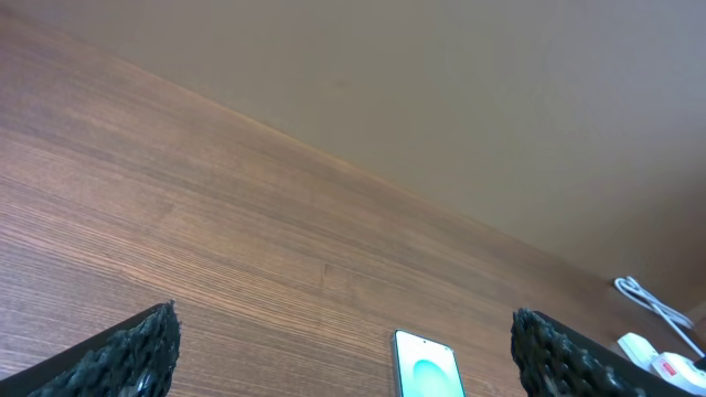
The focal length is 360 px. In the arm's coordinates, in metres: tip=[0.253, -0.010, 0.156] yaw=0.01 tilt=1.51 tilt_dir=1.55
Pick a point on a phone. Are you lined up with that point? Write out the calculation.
Phone: pixel (427, 375)
Going straight down, the gripper lands: below the picture
Gap right in the picture ≈ 0.159 m
Gap up in the picture ≈ 0.131 m
Picture right, in the arm's axes = (cos(yaw), sin(yaw)) = (cos(0.01), sin(0.01)) = (1.000, 0.010)
Picture up, in the arm's axes = (-sin(yaw), cos(yaw)) = (-0.010, 1.000)
Move = gap right * picture right + gap up * picture up = 0.159 * (1.000, 0.010) + 0.131 * (-0.010, 1.000) = (0.158, 0.133) m
Goal = tip + move = (0.253, -0.010) + (0.158, 0.133) = (0.411, 0.123) m
Length of the move = sqrt(0.158^2 + 0.133^2) = 0.207 m
Lined up (within 0.02 m)? 0.207 >= 0.02, so no
